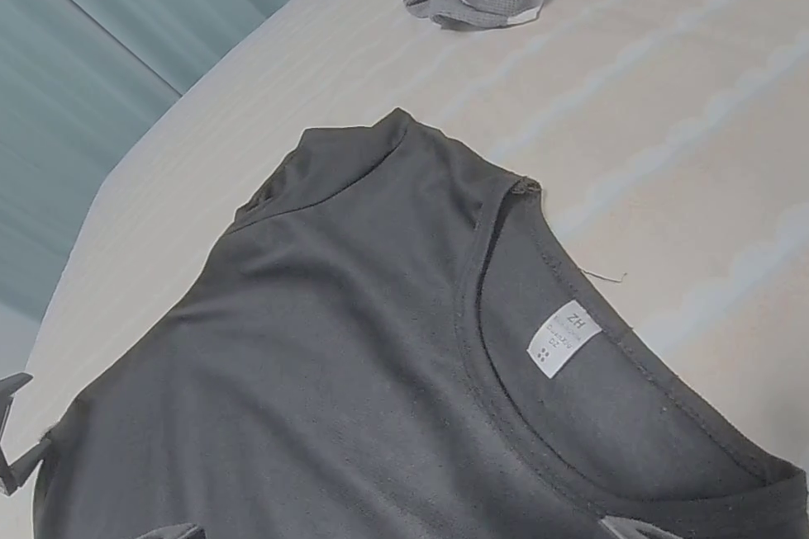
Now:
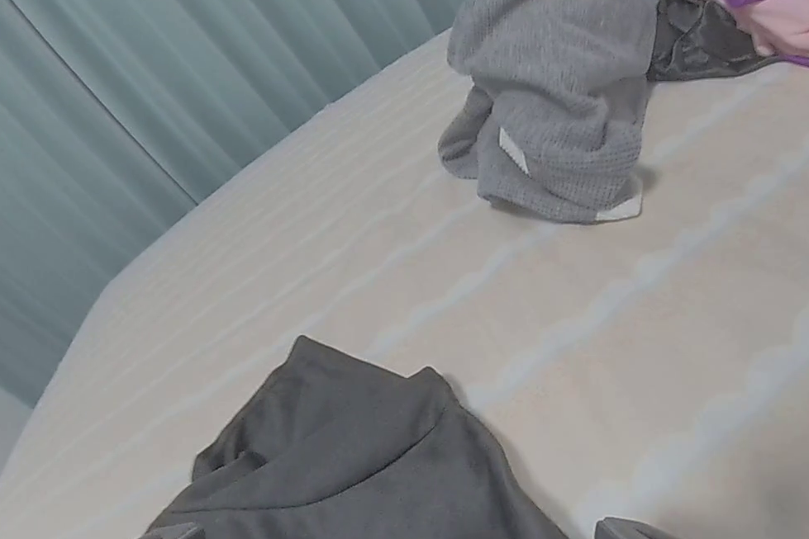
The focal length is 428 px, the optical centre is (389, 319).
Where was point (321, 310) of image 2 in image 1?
[318, 117]
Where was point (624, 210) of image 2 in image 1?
[526, 16]
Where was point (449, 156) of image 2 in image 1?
[411, 3]
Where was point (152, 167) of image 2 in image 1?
[137, 67]
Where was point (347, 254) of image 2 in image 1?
[337, 80]
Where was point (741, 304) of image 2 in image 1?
[588, 49]
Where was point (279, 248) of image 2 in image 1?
[279, 92]
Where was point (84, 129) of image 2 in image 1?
[68, 38]
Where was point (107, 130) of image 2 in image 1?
[90, 36]
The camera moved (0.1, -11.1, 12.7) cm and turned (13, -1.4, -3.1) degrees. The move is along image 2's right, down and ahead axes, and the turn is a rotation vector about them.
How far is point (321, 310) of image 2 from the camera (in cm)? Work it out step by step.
Match in image 1: (318, 117)
Lens distortion: too large to triangulate
Depth ≈ 33.4 cm
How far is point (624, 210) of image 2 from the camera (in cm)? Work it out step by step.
Match in image 1: (526, 16)
Lens distortion: too large to triangulate
Depth ≈ 21.9 cm
